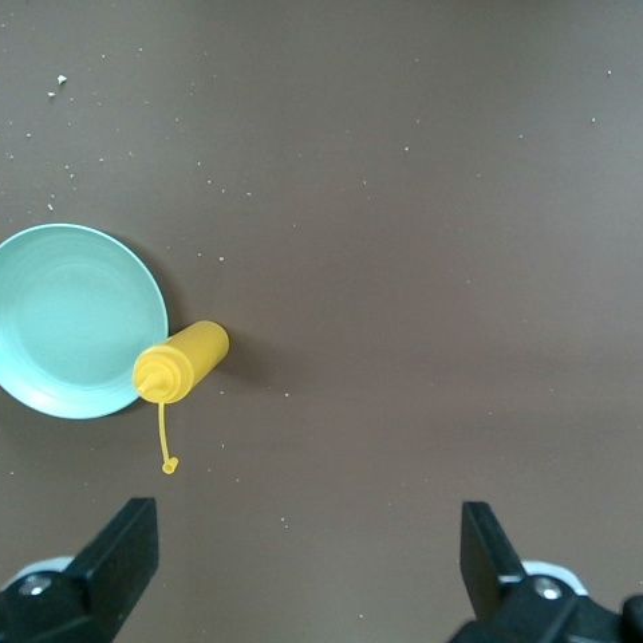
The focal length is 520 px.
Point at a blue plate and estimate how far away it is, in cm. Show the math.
Pixel: (67, 307)
Endpoints: (24, 402), (106, 236)
Span in the image = √((106 - 24)² + (402 - 236)²) = 185 px
Physical span ≈ 19.4 cm
Distance from the camera = focal length × physical span / span in the image = 520 × 19.4 / 185 = 54.5 cm
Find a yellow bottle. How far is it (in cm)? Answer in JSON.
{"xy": [172, 367], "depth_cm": 39.8}
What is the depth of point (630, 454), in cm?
56.9
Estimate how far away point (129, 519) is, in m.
0.133
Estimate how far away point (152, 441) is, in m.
0.564
